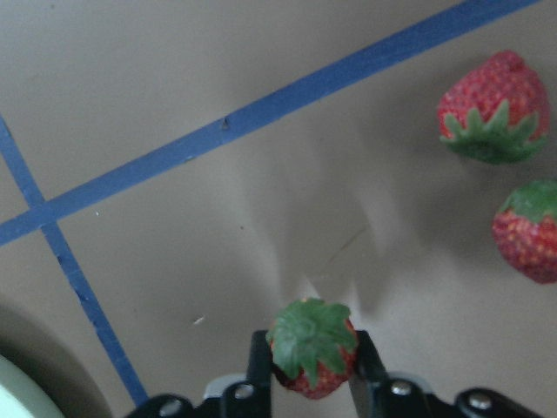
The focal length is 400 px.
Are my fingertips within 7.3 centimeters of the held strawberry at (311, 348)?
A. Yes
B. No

A. Yes

